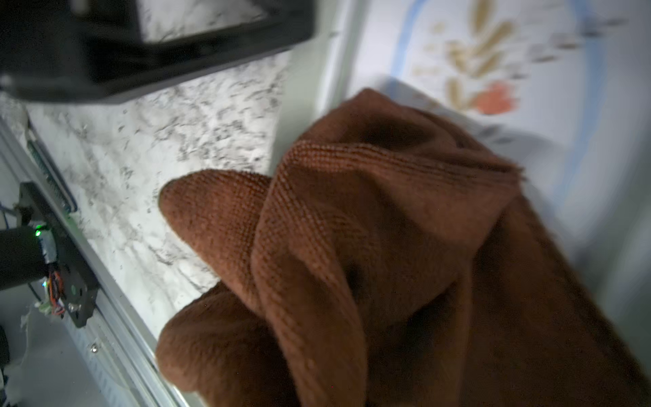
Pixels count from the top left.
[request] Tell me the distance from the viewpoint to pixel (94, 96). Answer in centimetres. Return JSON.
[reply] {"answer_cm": 6.0}
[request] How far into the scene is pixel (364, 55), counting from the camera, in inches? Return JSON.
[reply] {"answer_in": 3.6}
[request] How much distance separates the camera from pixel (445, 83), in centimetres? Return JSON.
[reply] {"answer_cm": 8.3}
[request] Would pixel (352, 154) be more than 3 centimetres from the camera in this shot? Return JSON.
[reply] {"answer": true}
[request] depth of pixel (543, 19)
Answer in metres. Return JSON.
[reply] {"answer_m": 0.071}
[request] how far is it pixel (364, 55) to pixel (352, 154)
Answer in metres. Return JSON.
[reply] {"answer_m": 0.047}
